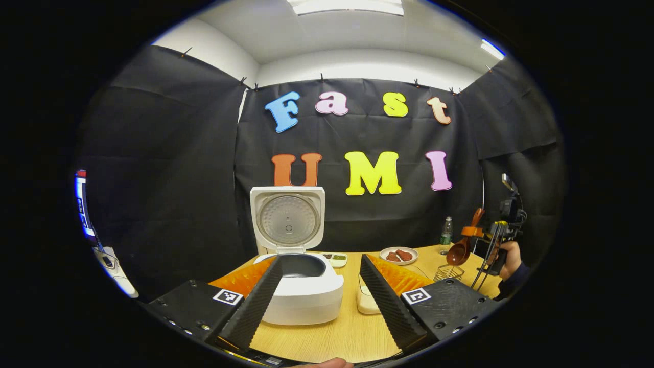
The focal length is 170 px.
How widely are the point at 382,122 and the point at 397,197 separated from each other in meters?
0.542

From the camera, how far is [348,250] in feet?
2.985

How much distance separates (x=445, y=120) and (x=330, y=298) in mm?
1288

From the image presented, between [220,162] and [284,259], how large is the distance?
0.756m

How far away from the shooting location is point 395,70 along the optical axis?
3.293ft

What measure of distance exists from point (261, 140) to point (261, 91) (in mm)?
507

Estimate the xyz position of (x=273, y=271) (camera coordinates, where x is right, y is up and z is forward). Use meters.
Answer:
(-0.044, -0.080, 0.115)

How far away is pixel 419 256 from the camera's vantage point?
634mm

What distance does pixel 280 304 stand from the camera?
0.739 ft

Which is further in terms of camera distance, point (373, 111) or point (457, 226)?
point (373, 111)

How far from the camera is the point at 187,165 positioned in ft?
2.069

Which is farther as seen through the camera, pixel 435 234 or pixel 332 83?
pixel 332 83

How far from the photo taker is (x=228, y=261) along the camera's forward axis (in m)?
0.797

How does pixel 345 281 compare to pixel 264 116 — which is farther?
pixel 264 116

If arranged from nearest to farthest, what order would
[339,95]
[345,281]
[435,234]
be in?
[345,281] → [435,234] → [339,95]

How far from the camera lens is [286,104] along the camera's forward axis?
99.6 cm

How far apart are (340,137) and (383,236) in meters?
0.729

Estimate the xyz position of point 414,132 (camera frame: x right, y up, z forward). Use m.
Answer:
(0.582, 0.404, 0.902)

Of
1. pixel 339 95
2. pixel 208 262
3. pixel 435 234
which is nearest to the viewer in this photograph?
pixel 208 262

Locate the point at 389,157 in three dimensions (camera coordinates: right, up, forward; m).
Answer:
(0.384, 0.202, 0.923)

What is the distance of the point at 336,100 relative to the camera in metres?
0.961

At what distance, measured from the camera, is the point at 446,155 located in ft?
2.722

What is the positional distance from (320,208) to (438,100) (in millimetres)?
1249
